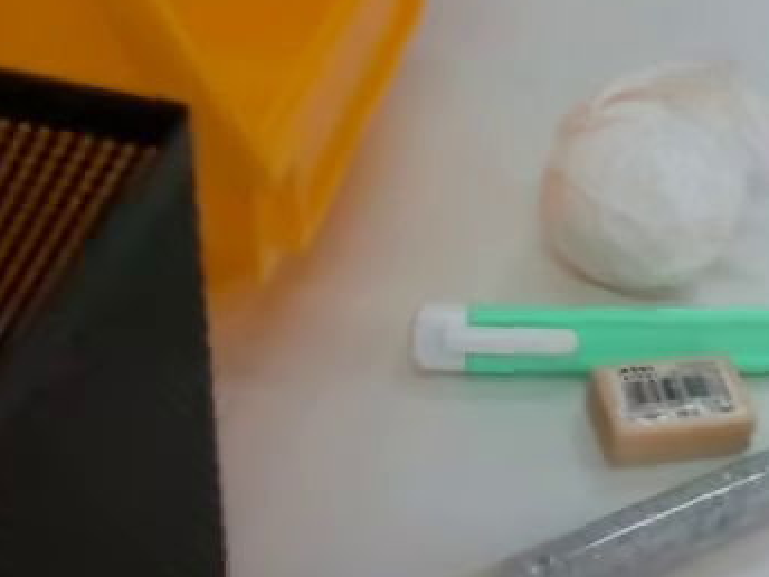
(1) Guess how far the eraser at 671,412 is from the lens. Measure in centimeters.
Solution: 29.4 cm
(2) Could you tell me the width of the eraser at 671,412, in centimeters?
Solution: 2.4 cm
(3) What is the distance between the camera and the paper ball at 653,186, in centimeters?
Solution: 31.3 cm
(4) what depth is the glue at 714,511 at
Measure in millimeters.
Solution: 276 mm
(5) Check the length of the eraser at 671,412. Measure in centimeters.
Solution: 3.5 cm
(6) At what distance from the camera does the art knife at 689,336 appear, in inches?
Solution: 12.4 in
